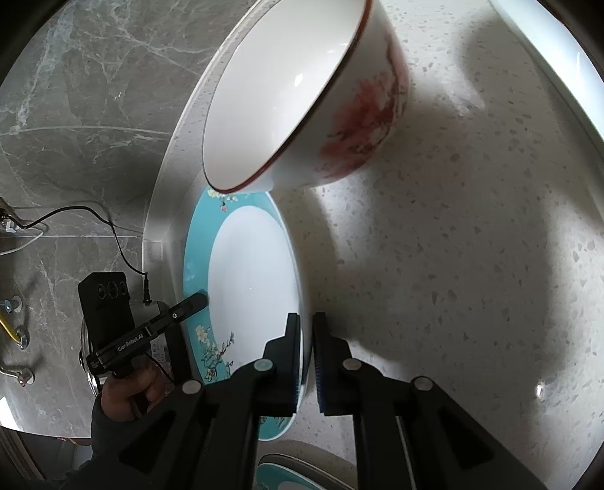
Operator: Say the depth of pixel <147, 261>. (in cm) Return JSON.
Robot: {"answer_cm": 55.0}
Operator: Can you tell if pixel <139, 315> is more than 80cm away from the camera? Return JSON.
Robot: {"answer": false}
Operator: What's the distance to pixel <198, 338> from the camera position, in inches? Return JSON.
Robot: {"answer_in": 8.5}
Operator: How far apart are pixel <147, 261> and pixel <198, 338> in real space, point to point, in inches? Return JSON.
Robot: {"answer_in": 18.5}
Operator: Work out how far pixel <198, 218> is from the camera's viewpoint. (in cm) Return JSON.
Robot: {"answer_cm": 20.9}
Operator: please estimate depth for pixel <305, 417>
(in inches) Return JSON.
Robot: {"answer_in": 5.0}
